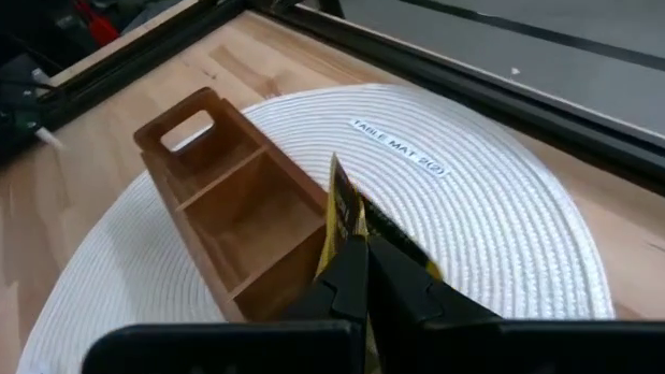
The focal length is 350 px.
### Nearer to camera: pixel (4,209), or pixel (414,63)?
Pixel (414,63)

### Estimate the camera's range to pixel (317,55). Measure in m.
Approx. 0.378 metres

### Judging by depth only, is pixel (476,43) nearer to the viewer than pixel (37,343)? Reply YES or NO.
NO

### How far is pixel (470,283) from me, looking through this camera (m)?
Approx. 0.189 metres

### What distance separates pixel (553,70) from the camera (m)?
Approx. 1.373 metres

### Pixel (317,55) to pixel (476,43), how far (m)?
Approx. 1.512 metres

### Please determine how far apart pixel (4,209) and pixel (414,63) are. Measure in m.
Approx. 0.434 metres

